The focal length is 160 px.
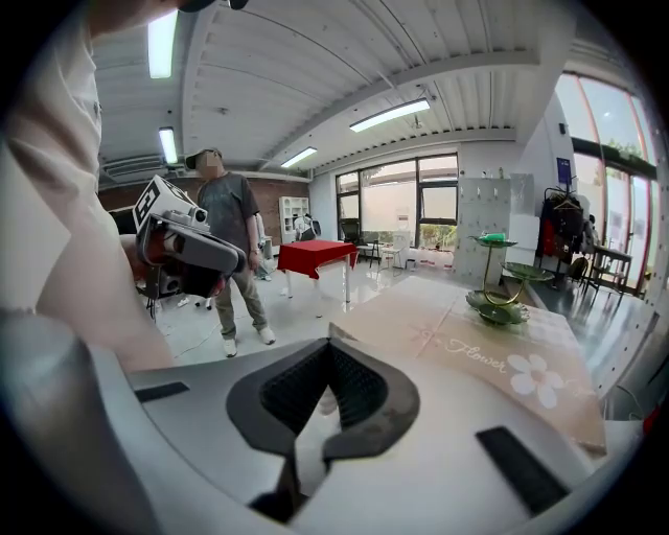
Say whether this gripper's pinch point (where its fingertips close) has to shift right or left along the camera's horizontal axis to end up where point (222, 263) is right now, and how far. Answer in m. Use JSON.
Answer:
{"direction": "left", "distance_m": 0.105}

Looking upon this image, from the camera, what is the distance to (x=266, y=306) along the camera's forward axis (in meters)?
2.036

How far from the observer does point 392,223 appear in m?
3.971

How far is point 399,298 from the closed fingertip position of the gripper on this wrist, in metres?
0.583

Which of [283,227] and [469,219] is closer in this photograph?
[469,219]

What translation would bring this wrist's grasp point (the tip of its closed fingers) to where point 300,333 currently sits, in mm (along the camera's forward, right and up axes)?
(1404, -308, -655)

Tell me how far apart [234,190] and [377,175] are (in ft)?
13.219

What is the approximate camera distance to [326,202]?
503.7 cm

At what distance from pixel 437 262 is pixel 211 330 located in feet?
12.721

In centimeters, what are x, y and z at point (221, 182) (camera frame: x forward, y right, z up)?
(91.8, -78.8, 58.4)

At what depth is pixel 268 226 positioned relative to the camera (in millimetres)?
4622

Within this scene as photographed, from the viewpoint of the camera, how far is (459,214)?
2.253 metres

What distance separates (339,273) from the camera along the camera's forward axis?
3.269 meters

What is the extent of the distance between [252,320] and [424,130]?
440.8 centimetres

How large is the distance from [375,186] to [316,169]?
2.220m

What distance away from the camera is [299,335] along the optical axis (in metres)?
1.485

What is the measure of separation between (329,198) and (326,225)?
91.0 centimetres

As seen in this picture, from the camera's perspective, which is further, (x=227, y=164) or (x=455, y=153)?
(x=227, y=164)

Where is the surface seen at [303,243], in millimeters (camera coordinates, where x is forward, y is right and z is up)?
(2054, -369, 266)

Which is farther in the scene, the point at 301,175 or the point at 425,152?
the point at 301,175

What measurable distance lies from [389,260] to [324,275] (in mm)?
1498

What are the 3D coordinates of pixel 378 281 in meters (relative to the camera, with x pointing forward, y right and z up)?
(2.767, 0.850, -0.316)

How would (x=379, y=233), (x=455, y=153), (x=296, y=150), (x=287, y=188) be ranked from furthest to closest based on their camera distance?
1. (x=287, y=188)
2. (x=379, y=233)
3. (x=296, y=150)
4. (x=455, y=153)

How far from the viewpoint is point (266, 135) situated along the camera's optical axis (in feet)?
8.197

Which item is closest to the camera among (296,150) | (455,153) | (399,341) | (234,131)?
(399,341)

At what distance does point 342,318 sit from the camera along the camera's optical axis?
504 millimetres

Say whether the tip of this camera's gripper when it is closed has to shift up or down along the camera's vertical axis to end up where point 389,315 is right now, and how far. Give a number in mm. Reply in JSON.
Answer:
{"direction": "down", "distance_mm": 120}
